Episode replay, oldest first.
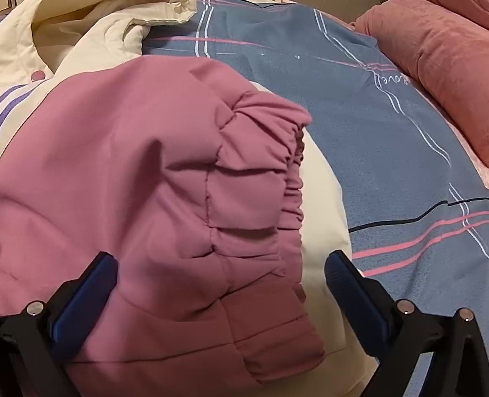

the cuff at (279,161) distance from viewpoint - 0.094 m
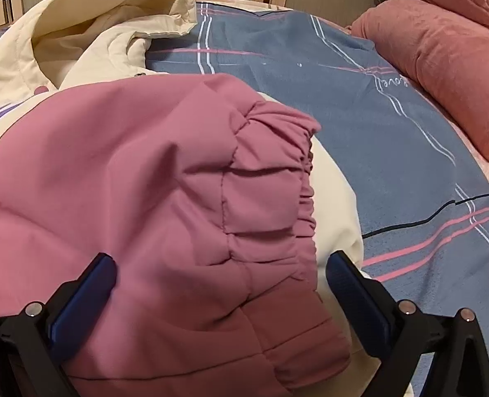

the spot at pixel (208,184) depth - 0.089 m
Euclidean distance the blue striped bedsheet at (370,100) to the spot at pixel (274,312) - 0.354 m
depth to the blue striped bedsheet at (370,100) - 0.327 m
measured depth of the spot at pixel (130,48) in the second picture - 0.213 m
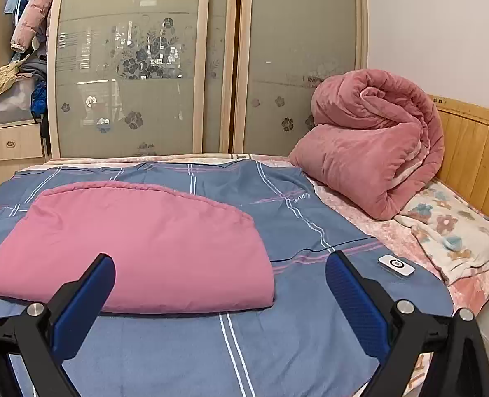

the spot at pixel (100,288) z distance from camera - 0.091 m
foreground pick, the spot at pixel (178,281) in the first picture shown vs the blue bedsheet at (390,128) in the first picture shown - the spot at pixel (178,281) in the first picture shown
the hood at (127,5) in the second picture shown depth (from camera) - 0.259 m
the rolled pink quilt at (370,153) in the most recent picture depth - 0.780 m
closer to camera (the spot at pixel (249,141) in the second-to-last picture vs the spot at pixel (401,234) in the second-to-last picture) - the spot at pixel (249,141) in the second-to-last picture
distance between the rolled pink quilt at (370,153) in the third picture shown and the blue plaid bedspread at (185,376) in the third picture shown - 0.813 m
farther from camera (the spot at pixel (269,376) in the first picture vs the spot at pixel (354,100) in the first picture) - the spot at pixel (354,100) in the first picture
